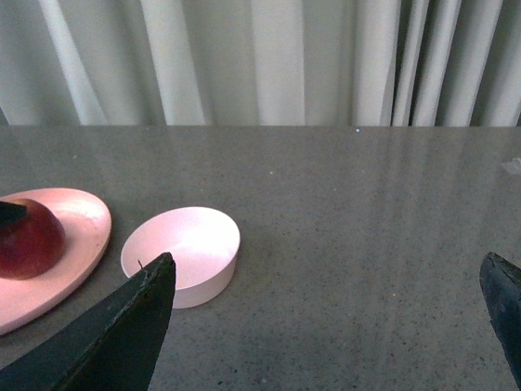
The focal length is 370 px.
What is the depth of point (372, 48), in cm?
62.2
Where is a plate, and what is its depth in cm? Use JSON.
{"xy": [84, 215], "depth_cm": 48.2}
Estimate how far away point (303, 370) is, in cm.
31.5
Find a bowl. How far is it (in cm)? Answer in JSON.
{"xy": [201, 236], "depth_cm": 43.7}
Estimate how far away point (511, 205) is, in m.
0.507
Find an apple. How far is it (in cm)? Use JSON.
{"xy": [32, 232], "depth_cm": 38.0}
